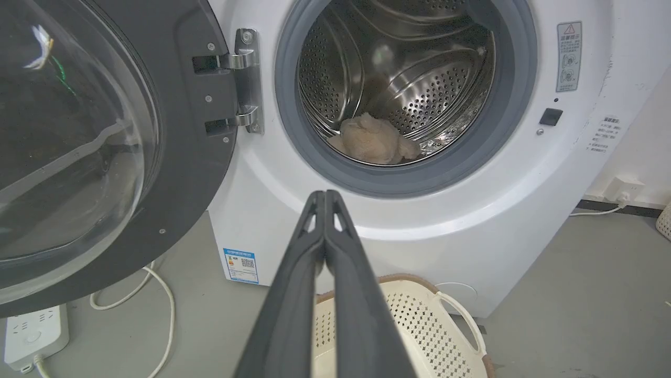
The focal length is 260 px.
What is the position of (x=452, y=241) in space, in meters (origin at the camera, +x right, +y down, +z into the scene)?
(0.213, 0.103, 0.446)

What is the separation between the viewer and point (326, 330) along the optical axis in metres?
0.483

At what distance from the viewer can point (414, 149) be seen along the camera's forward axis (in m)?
0.668

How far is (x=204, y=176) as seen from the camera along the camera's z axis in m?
0.348

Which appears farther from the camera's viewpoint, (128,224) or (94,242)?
(128,224)

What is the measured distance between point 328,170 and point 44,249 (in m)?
0.361

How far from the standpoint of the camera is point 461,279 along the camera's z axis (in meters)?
0.497

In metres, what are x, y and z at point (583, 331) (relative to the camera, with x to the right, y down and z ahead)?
(0.608, 0.356, 0.574)

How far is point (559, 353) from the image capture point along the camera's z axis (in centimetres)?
53.2

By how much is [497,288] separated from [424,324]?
16.3 cm

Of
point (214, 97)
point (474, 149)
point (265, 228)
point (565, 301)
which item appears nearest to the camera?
point (214, 97)

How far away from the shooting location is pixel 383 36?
0.638 m

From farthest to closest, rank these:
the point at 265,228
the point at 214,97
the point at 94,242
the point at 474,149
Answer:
the point at 265,228 → the point at 474,149 → the point at 214,97 → the point at 94,242

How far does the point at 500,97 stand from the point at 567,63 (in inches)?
3.13

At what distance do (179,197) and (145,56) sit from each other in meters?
0.175

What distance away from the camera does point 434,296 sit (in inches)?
18.75

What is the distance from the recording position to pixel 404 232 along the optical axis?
46.3 centimetres

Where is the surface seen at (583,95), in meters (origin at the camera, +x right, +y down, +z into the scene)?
(0.321, -0.112, 0.306)

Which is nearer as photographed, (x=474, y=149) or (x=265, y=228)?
(x=474, y=149)

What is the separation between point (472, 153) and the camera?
0.378m

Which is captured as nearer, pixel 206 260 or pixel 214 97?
pixel 214 97

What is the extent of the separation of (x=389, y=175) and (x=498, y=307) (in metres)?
0.477

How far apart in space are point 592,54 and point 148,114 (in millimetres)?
515
